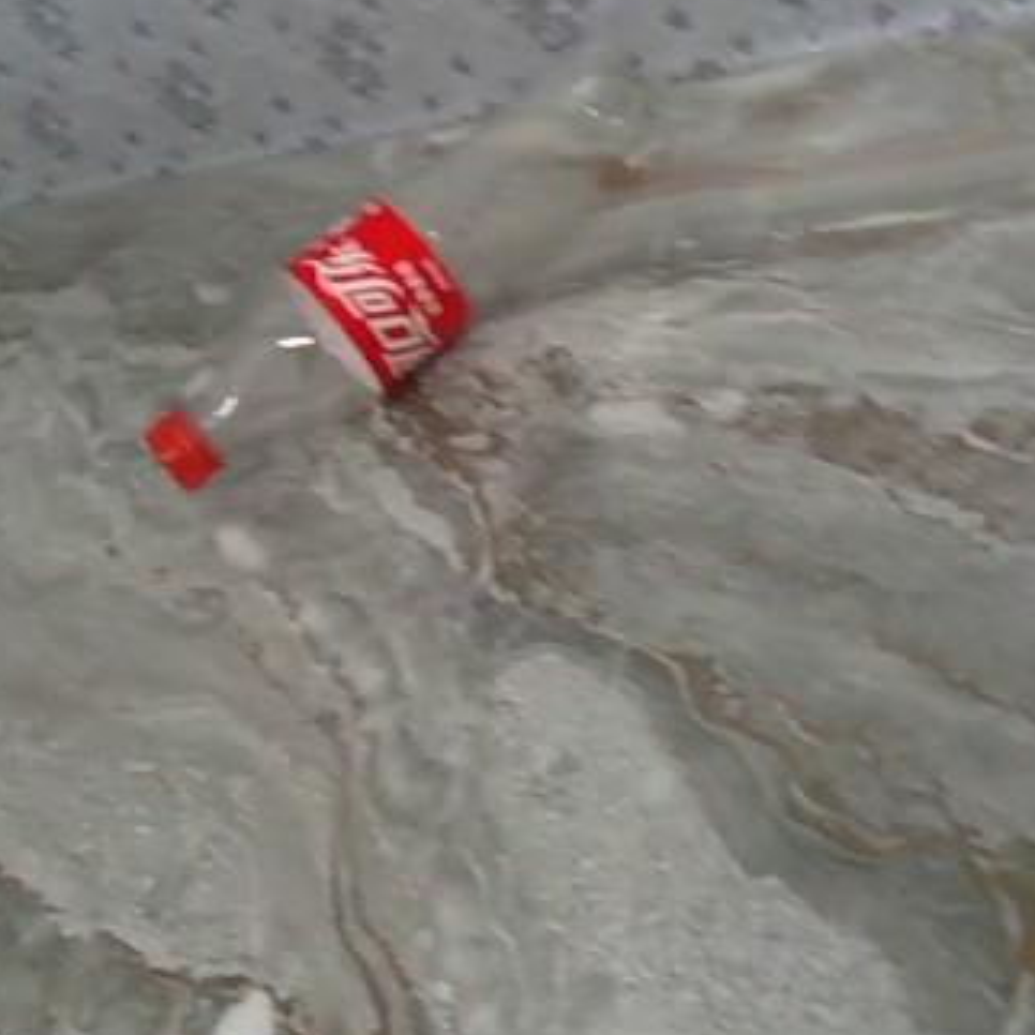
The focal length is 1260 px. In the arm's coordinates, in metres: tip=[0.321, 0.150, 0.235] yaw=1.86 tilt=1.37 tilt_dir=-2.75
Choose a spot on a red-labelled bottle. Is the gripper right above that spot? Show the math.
Red-labelled bottle: pixel (380, 297)
Where the gripper would land: below the image
Offset right in the image: about -0.099 m
Offset up in the image: about 0.326 m
Image right, in the arm's axes = (cos(yaw), sin(yaw)) = (cos(1.86), sin(1.86)) = (-0.285, 0.958)
Image up, in the arm's axes = (-sin(yaw), cos(yaw)) = (-0.958, -0.285)
Move = offset right * image right + offset up * image up = -0.099 * (-0.285, 0.958) + 0.326 * (-0.958, -0.285) = (-0.284, -0.188) m
New position = tip + move = (0.321, 0.150) + (-0.284, -0.188) = (0.037, -0.038) m
Length of the move = sqrt((-0.284)^2 + (-0.188)^2) = 0.341 m
Lined up (within 0.02 m)? 0.341 >= 0.02, so no
